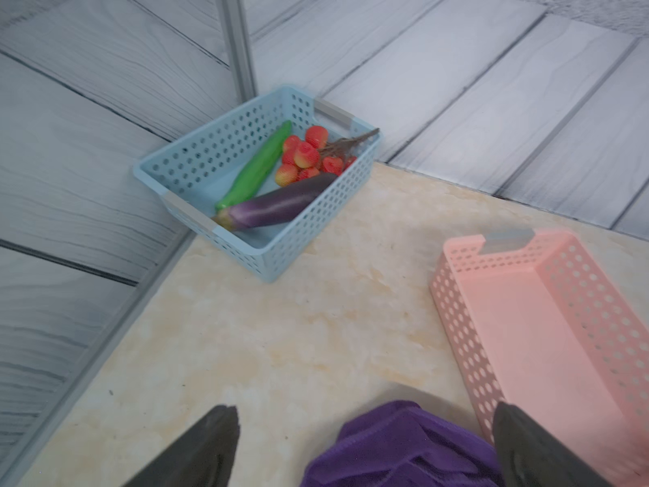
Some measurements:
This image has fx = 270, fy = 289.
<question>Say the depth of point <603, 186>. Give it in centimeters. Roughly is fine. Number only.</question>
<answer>43</answer>
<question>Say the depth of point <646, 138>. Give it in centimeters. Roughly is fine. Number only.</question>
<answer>36</answer>
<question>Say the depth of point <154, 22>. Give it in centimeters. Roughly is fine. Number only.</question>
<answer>35</answer>
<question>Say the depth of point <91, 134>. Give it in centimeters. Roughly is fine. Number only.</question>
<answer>31</answer>
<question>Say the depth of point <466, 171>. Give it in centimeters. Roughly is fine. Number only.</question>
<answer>48</answer>
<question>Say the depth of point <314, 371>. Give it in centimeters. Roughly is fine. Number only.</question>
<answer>31</answer>
